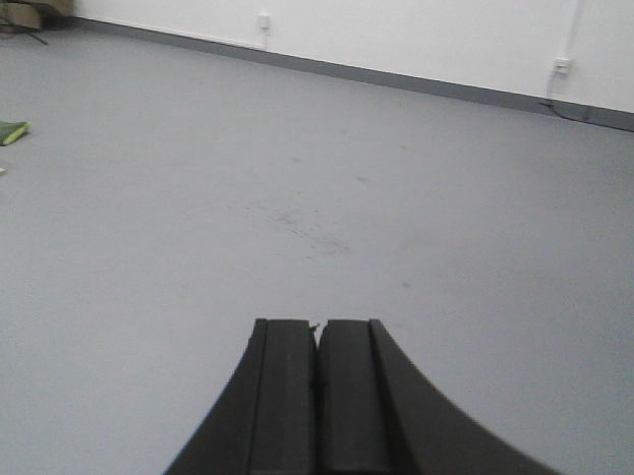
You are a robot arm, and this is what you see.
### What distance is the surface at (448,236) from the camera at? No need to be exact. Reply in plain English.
The scene depth at the surface at (448,236) is 6 ft.

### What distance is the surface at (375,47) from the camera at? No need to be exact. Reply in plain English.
The scene depth at the surface at (375,47) is 11 ft.

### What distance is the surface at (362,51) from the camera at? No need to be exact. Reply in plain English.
The scene depth at the surface at (362,51) is 11 ft.

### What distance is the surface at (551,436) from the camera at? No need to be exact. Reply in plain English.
The scene depth at the surface at (551,436) is 4 ft.

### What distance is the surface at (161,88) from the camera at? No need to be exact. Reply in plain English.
The scene depth at the surface at (161,88) is 10 ft.

